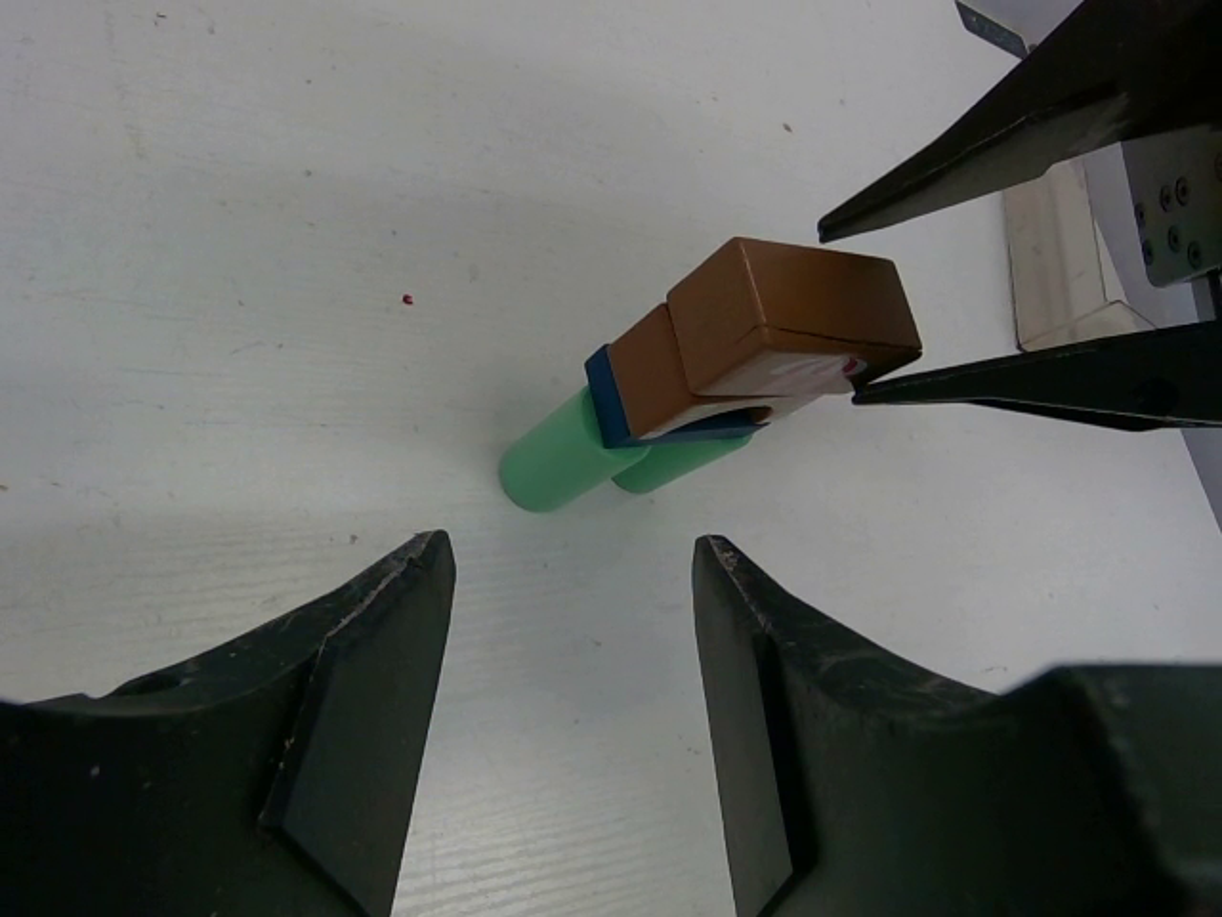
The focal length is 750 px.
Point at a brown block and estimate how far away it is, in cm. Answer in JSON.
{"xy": [774, 319], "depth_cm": 17.2}
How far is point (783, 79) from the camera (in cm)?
46.2
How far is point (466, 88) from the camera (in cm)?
32.8
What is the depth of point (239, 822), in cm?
6.3
